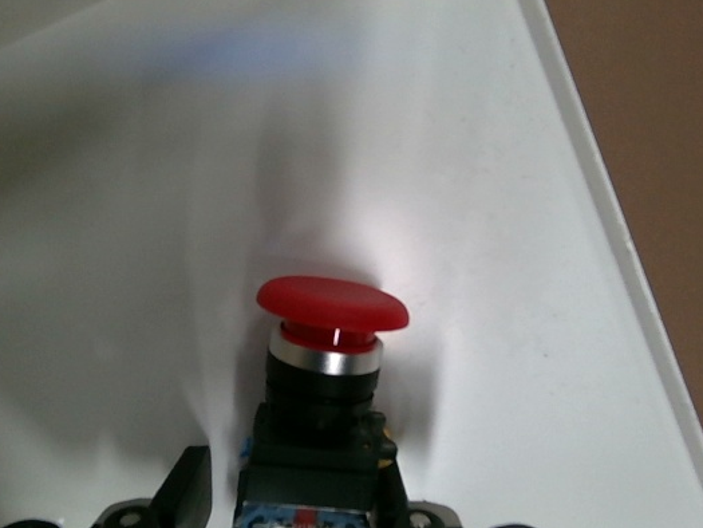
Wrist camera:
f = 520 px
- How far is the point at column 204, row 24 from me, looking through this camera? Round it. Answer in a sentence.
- The picture puts the point at column 204, row 24 at a depth of 6 inches.
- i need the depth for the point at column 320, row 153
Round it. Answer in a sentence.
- The range from the camera to the point at column 320, row 153 is 6 inches.
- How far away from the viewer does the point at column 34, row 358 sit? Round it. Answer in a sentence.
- Along the camera's viewing axis, the point at column 34, row 358 is 6 inches out.
